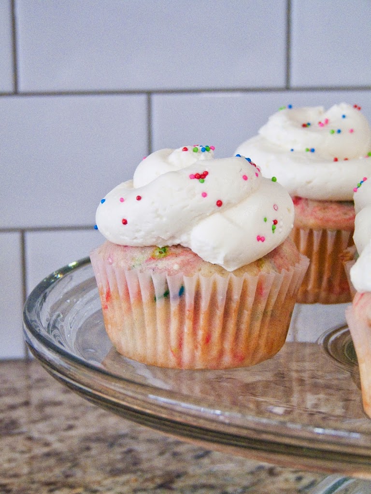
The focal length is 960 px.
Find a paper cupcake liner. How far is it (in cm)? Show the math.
Pixel: (197, 314)
Edge pixels: (103, 313), (290, 317)
Size in the image = √((290 - 103)² + (317 - 313)²) = 187 px
Actual size ≈ 6.4 cm
Distance = focal length · actual size / size in the image = 960 · 6.4 / 187 = 32.9 cm
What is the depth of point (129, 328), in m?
0.33
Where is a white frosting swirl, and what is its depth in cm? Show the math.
Pixel: (198, 207)
Edge pixels: (102, 199), (293, 216)
Size in the image = √((293 - 102)² + (216 - 199)²) = 192 px
Actual size ≈ 6.3 cm
Distance = focal length · actual size / size in the image = 960 · 6.3 / 192 = 31.5 cm
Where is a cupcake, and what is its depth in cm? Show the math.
Pixel: (197, 262)
Edge pixels: (185, 147), (207, 367)
Size in the image = √((207 - 185)² + (367 - 147)²) = 221 px
Actual size ≈ 7.4 cm
Distance = focal length · actual size / size in the image = 960 · 7.4 / 221 = 32.1 cm
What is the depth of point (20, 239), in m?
0.47
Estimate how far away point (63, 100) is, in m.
0.46
